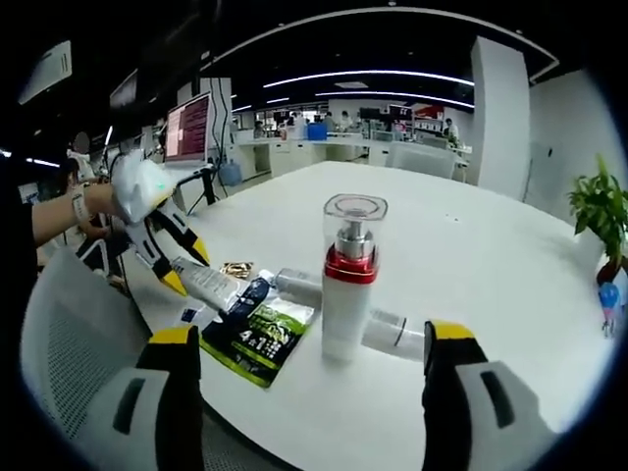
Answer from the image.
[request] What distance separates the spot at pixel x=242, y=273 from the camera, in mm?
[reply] 309 millimeters.
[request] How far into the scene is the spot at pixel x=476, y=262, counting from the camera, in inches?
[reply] 12 inches.
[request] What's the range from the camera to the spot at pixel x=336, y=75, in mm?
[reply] 3884 millimeters.
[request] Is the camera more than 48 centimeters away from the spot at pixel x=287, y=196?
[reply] Yes.
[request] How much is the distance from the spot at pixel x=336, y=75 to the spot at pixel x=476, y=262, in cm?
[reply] 533 centimeters.
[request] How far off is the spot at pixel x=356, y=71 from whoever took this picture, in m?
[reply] 3.48 meters.
